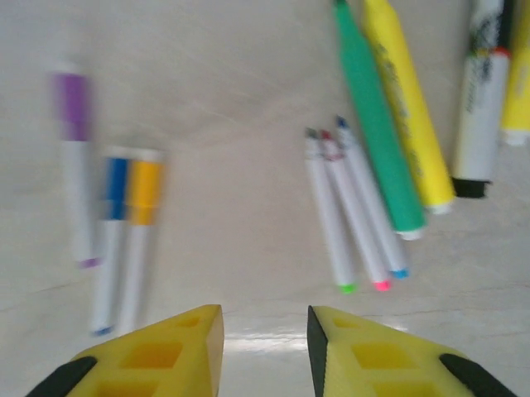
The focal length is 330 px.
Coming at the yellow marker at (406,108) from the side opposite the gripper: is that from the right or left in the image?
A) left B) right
B
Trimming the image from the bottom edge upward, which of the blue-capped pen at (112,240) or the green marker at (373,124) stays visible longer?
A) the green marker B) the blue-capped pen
A
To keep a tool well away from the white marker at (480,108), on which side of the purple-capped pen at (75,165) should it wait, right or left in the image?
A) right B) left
B
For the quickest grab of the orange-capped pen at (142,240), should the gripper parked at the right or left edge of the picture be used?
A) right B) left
B
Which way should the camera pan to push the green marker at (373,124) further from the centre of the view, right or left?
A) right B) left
B
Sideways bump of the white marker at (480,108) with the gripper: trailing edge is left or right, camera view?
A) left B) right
A
